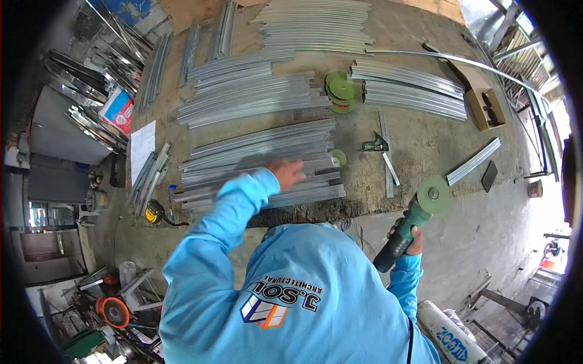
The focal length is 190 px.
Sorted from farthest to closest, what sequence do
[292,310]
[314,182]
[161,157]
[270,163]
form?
[161,157]
[314,182]
[270,163]
[292,310]

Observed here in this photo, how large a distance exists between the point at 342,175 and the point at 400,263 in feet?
1.08

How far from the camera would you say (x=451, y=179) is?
1.690ft

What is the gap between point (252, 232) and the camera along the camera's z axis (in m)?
1.31

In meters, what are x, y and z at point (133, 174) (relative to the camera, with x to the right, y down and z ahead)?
(-0.787, -0.032, 0.687)

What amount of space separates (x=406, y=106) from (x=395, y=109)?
5.5cm

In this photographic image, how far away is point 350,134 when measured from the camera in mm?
602

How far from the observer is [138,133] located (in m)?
0.70

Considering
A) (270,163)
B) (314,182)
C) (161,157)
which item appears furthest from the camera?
(161,157)

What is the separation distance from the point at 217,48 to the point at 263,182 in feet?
2.35

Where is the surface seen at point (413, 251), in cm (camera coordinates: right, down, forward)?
(31.2, 18.1, 37.8)

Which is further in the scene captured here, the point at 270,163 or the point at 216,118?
the point at 216,118

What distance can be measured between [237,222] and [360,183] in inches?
16.04

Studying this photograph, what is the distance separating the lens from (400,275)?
0.38 metres

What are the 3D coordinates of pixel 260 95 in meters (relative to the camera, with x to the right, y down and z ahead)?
(-0.112, -0.308, 0.618)

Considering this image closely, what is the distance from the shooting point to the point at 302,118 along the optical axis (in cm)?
62.8

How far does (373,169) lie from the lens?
58.2 cm

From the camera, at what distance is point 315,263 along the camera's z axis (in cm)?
29.6

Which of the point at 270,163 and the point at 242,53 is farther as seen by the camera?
the point at 242,53

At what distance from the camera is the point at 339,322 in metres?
0.18

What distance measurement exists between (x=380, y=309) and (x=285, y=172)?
36.4 cm

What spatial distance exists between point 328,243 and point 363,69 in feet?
2.04

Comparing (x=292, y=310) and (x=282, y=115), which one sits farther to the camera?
(x=282, y=115)
